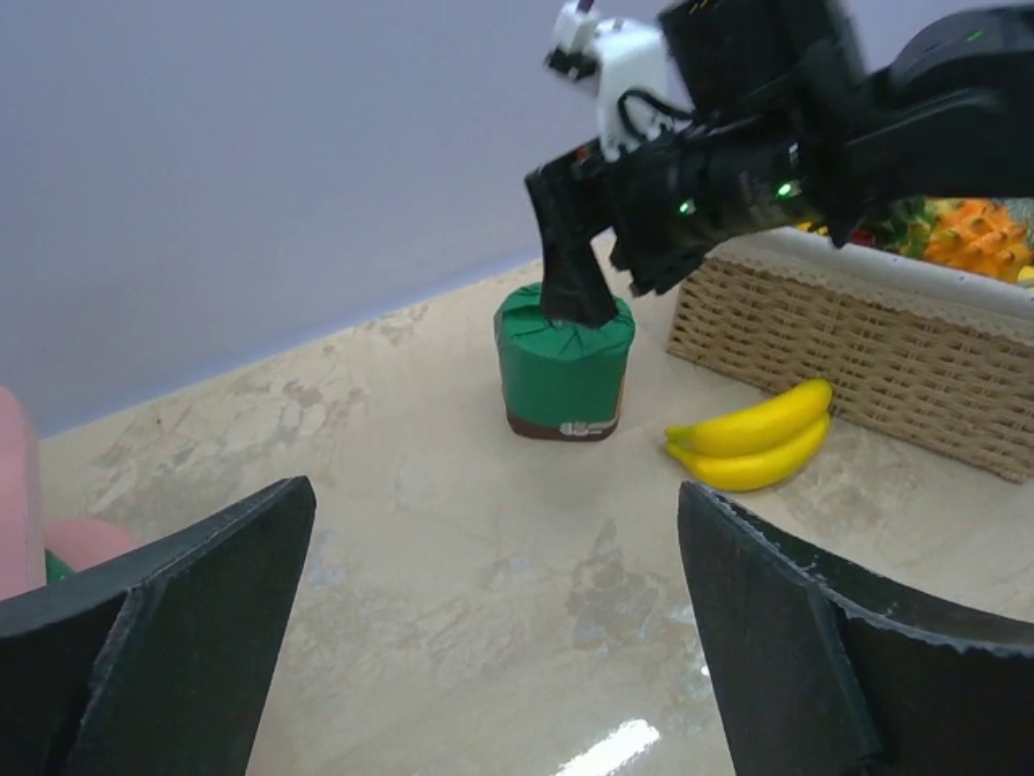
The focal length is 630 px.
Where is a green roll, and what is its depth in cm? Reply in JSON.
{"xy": [561, 371], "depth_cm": 52.9}
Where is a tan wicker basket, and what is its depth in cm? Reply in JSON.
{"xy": [945, 387], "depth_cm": 54.0}
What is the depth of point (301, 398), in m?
0.64
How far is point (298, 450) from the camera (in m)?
0.59
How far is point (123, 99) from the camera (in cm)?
49.3
